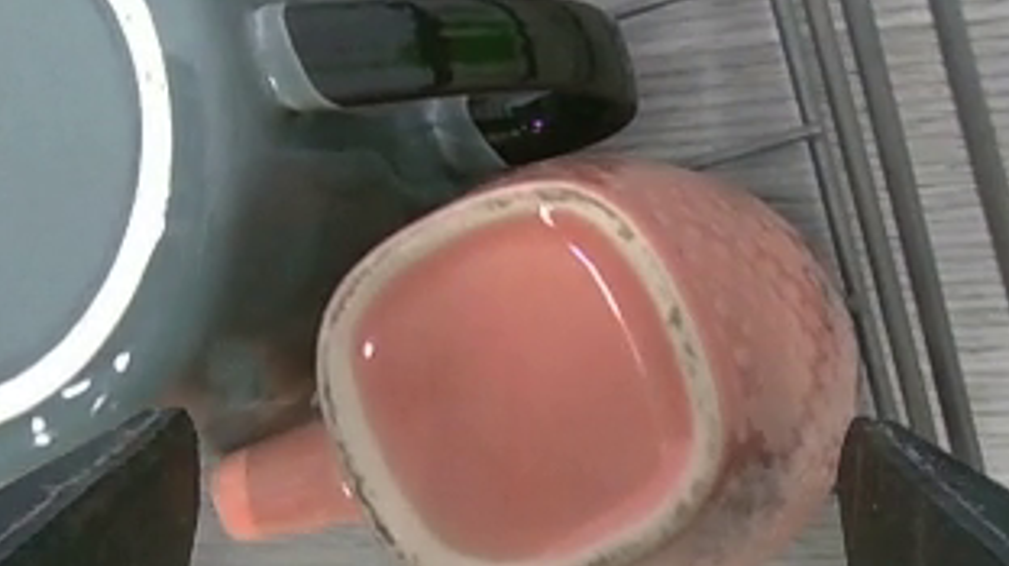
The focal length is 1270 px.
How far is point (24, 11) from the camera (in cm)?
15.2
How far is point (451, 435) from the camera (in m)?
0.136
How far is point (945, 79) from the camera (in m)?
0.231
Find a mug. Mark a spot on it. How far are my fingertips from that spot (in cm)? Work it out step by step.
Where the fingertips would meet: pixel (511, 452), depth ≈ 14.9 cm
Mug: pixel (590, 373), depth ≈ 13.1 cm
Ahead = object depth - fingertip depth = 13.1 - 14.9 = -1.8 cm
Right of the fingertips ≈ 0.8 cm
Down from the fingertips ≈ -1.0 cm
Total distance = sqrt(ahead^2 + right^2 + down^2) = sqrt((-1.8)^2 + 0.8^2 + (-1.0)^2) = 2.2 cm
